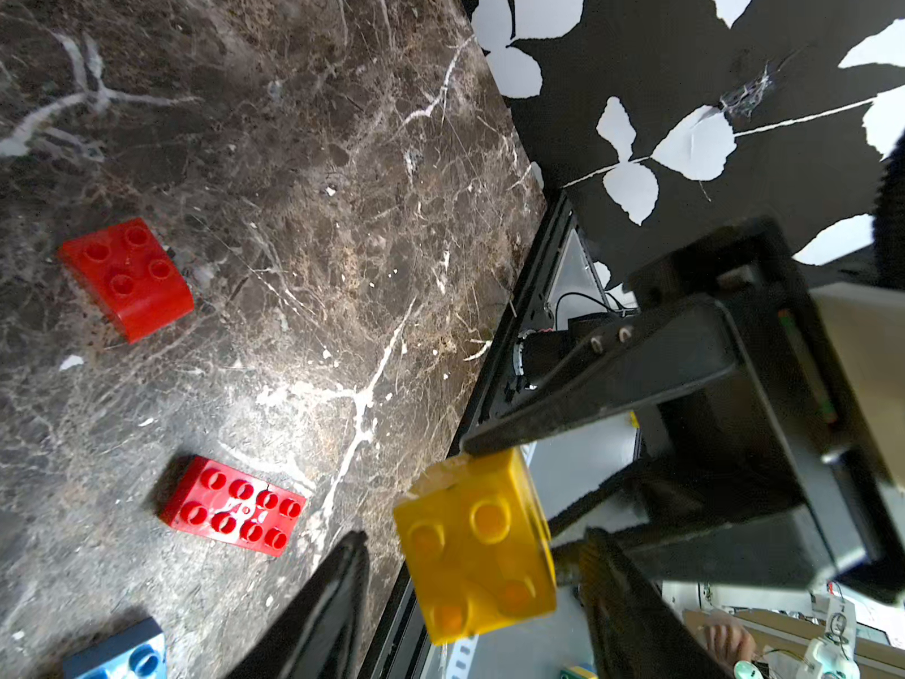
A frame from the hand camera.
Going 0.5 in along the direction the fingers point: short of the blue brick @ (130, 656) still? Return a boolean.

true

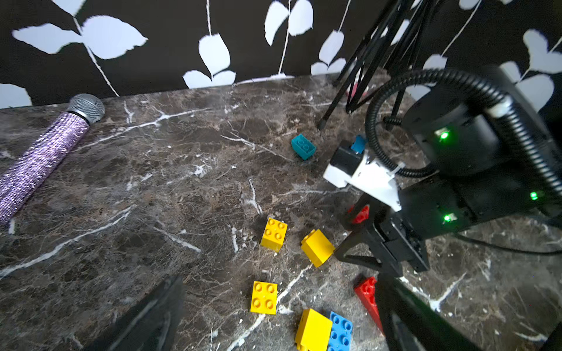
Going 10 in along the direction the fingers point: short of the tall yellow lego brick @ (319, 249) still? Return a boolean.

false

